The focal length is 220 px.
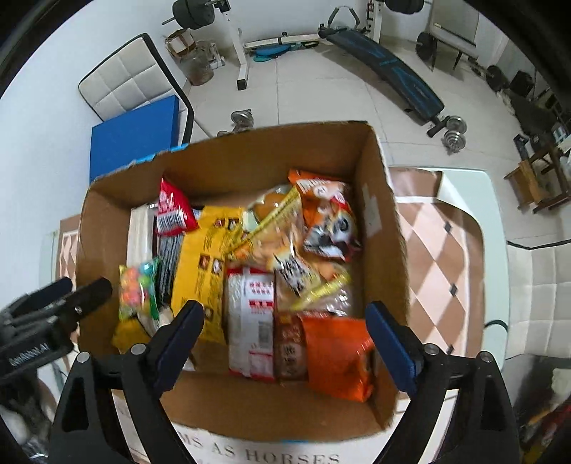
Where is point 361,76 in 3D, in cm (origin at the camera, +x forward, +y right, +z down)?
(110.6, 51.7, -110.9)

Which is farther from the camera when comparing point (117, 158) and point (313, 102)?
point (313, 102)

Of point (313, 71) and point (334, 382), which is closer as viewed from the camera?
point (334, 382)

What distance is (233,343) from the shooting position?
0.23 metres

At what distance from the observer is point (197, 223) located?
0.23 m

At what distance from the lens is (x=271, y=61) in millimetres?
1242

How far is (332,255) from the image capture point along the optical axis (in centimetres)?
20.6

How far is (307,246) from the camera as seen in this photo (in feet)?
0.63

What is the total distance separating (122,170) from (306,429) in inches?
11.71

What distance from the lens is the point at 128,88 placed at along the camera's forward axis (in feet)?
1.74

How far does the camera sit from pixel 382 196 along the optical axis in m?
0.16

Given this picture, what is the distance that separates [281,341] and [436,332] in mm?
194

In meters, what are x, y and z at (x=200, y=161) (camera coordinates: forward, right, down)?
(0.191, -0.081, -0.078)

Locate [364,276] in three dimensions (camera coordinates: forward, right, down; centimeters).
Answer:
(22.4, 8.6, 3.7)

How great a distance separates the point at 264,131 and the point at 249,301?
17.3cm

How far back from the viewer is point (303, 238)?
194 millimetres

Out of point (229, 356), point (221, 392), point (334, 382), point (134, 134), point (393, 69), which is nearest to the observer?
point (334, 382)

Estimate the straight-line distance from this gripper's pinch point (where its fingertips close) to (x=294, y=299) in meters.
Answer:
0.09

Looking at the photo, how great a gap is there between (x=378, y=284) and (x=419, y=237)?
0.350 ft

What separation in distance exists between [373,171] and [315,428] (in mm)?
216

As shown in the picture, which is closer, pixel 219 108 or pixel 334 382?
pixel 334 382

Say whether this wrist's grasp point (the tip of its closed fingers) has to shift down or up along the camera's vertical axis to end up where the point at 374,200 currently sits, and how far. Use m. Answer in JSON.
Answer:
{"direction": "up", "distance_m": 0.072}

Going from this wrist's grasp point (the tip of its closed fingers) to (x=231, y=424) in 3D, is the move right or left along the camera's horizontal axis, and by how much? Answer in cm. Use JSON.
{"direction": "left", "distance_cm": 4.6}

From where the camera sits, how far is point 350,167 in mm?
218

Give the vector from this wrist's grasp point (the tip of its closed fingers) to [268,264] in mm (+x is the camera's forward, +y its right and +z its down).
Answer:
(57, -15, -18)

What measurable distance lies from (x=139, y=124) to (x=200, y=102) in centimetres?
85.8

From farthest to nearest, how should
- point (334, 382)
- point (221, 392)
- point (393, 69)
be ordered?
point (393, 69)
point (221, 392)
point (334, 382)
